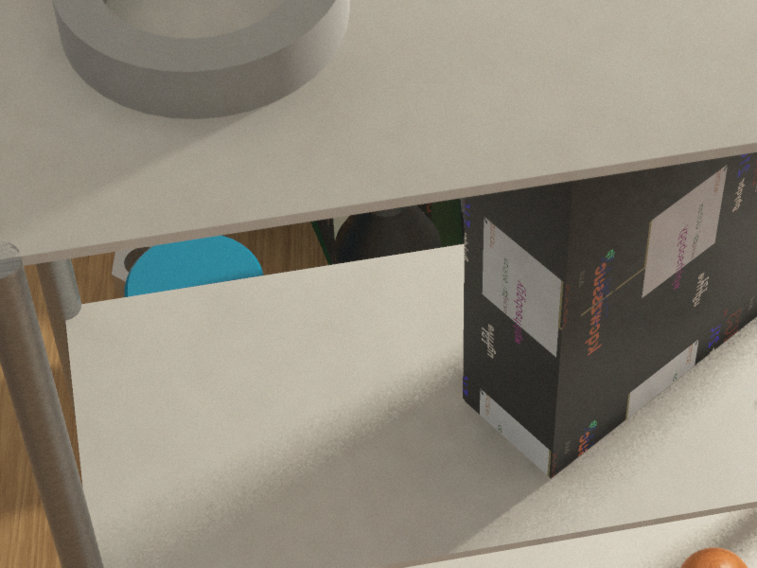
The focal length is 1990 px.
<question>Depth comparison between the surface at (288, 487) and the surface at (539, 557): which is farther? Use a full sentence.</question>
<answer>Between the surface at (288, 487) and the surface at (539, 557), the greater distance from the camera belongs to the surface at (539, 557).</answer>
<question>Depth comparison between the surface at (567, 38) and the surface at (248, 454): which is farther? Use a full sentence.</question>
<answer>Between the surface at (567, 38) and the surface at (248, 454), the greater distance from the camera belongs to the surface at (248, 454).</answer>
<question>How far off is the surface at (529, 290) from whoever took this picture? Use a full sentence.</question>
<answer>Looking through the camera, the surface at (529, 290) is about 818 mm away.</answer>
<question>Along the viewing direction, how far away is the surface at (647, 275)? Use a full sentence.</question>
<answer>Seen from the camera, the surface at (647, 275) lies at a depth of 840 mm.</answer>
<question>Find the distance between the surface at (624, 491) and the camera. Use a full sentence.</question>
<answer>The depth at the surface at (624, 491) is 898 mm.</answer>
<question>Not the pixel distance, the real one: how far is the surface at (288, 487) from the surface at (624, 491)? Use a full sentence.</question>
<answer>The surface at (288, 487) and the surface at (624, 491) are 152 mm apart.</answer>
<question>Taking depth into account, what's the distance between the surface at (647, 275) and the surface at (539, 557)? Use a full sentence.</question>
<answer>As the crow flies, the surface at (647, 275) to the surface at (539, 557) is 359 mm.</answer>
